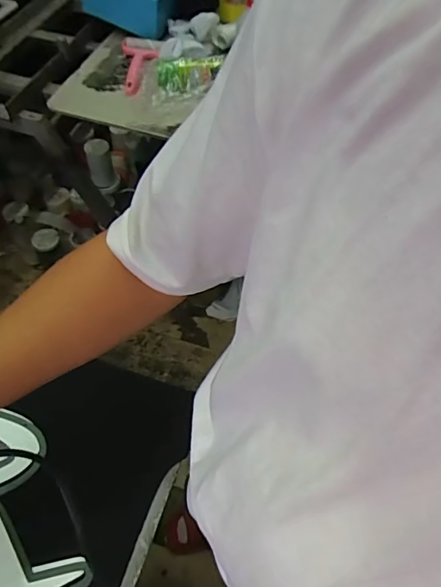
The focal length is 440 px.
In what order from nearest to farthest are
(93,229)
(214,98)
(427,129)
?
(427,129), (214,98), (93,229)

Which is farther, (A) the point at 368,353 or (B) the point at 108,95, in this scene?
(B) the point at 108,95

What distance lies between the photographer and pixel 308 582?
24.2cm

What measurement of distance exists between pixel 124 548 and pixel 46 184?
146.7cm

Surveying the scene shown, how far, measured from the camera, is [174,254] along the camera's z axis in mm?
305

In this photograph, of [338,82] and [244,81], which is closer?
[338,82]

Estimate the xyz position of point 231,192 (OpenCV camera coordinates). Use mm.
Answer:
(6, -58, 250)

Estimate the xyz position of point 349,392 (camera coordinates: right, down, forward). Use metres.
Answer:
(0.056, 0.043, 0.189)

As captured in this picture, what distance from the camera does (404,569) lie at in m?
0.20

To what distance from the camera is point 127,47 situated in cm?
105.3

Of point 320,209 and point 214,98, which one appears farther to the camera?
point 214,98

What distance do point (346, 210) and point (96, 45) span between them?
117.0 cm

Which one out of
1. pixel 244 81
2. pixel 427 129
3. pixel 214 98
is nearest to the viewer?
pixel 427 129

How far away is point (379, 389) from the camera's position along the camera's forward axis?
17.8 cm

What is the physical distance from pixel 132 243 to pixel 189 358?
1203 mm

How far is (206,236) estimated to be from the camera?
28.0 cm

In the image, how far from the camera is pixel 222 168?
0.25 meters

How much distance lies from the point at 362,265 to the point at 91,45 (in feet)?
3.89

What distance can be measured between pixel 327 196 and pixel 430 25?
0.221ft

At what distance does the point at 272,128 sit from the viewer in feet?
0.68

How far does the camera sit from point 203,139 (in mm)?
257

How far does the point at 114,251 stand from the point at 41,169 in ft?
5.33

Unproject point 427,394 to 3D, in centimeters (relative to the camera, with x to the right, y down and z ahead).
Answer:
(7.9, 3.9, 16.8)
